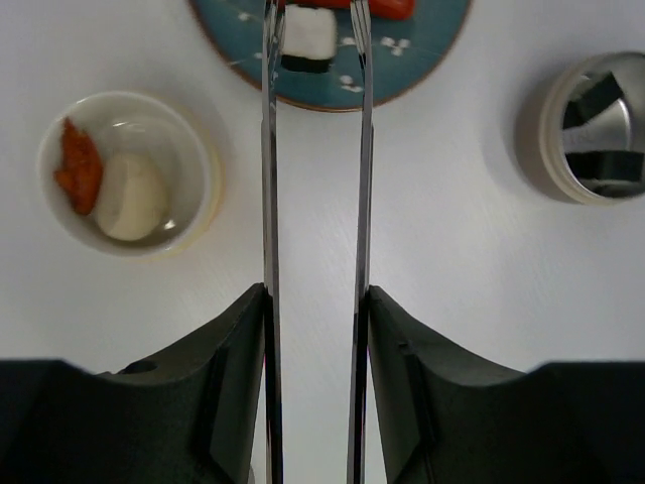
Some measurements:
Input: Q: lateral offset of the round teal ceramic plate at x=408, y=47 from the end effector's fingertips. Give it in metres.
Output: right 0.066 m
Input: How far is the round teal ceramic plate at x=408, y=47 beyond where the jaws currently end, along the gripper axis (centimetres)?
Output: 23.1 cm
